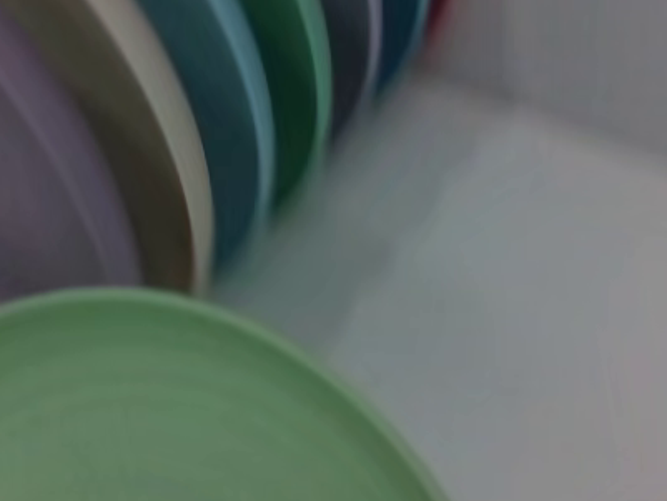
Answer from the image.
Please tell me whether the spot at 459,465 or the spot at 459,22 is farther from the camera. spot at 459,22
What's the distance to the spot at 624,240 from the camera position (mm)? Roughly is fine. 437
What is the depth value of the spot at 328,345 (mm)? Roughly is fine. 419
